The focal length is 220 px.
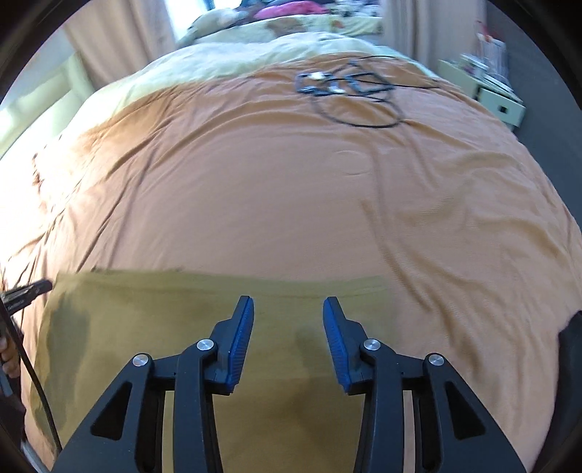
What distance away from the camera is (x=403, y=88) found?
384 millimetres

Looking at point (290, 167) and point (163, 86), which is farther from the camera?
point (163, 86)

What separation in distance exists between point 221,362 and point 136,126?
2.317ft

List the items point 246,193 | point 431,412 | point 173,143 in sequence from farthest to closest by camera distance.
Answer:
point 173,143, point 246,193, point 431,412

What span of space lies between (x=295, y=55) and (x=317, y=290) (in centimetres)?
67.4

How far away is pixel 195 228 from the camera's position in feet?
0.848

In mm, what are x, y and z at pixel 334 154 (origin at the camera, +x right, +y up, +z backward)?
(57, 119, -282)

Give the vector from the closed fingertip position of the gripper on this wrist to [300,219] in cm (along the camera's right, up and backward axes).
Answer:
(0.9, 6.4, -11.1)

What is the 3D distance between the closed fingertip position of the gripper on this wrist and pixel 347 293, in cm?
8.2

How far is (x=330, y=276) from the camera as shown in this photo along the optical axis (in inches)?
8.10

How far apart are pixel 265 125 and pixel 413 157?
0.231m

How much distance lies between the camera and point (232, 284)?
0.213 metres

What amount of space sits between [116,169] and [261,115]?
1.167 feet

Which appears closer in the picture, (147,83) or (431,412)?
(431,412)

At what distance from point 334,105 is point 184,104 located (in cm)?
38.2

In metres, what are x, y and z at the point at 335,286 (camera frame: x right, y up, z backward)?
(0.040, -0.036, -0.200)

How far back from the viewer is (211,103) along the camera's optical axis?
43.4 centimetres

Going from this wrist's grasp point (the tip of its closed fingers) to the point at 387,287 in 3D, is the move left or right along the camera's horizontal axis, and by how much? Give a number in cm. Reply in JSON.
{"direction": "right", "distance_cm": 8.5}

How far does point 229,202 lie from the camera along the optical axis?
0.267 meters

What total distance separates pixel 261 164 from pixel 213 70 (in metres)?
0.541

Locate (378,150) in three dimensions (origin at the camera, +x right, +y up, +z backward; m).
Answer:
(0.119, 0.129, -0.278)

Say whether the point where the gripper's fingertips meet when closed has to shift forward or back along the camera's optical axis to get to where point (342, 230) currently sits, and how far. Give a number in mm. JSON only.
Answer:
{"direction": "forward", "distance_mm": 97}

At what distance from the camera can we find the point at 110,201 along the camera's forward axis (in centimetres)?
34.1

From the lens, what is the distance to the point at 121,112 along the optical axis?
0.511m

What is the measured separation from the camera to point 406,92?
1.223ft

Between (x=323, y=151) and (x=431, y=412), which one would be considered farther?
(x=323, y=151)

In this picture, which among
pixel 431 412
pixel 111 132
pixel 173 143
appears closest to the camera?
pixel 431 412
